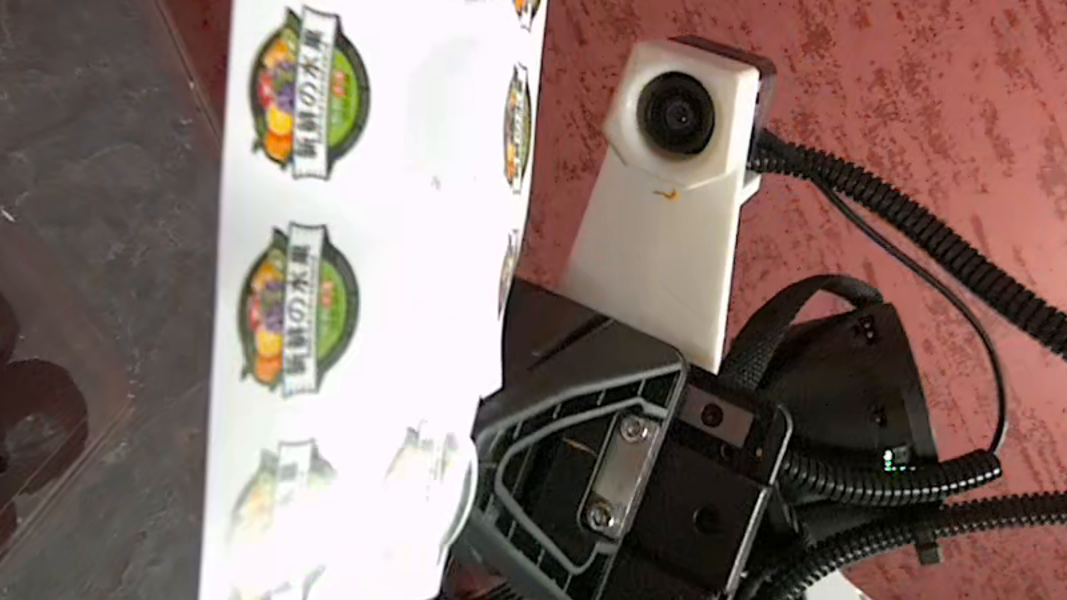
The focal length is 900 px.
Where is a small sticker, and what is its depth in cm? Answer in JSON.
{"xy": [295, 300], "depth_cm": 13.0}
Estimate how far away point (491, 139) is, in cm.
15.9
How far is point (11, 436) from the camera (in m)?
0.397
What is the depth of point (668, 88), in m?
0.237
